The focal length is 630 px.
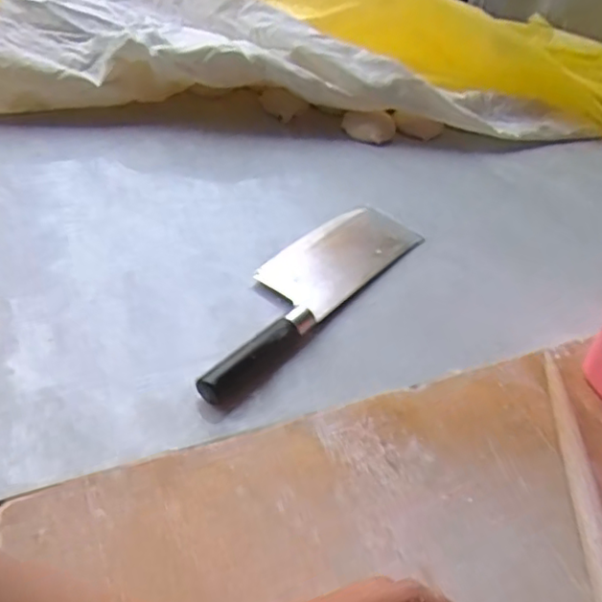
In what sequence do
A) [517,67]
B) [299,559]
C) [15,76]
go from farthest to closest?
[517,67]
[15,76]
[299,559]

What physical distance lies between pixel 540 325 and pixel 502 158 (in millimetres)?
284

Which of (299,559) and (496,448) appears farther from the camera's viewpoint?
(496,448)

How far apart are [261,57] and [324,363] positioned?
1.241 ft

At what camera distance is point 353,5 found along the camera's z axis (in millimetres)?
810

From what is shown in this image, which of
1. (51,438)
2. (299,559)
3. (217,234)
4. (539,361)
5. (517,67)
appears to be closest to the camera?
(299,559)

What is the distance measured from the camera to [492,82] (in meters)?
0.79

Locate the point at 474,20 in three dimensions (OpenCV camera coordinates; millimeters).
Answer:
(204, -329, 742)

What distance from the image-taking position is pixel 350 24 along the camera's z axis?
2.659ft

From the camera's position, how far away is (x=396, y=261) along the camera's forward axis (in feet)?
1.99

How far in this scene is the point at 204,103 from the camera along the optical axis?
775mm

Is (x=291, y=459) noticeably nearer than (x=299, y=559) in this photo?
No

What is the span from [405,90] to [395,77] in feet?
0.07

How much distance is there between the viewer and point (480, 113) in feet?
2.59

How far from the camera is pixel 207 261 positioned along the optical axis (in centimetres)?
58.9

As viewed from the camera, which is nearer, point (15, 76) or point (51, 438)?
point (51, 438)

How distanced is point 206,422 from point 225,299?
0.421 ft

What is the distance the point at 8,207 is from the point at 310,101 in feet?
1.20

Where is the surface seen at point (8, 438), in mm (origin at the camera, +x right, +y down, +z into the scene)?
(-203, 95, 438)

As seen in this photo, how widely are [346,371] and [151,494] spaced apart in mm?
178

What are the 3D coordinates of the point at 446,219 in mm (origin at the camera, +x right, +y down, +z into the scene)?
(154, -87, 672)

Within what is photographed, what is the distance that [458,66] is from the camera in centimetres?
78.8

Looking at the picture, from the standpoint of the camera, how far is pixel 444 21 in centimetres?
75.2
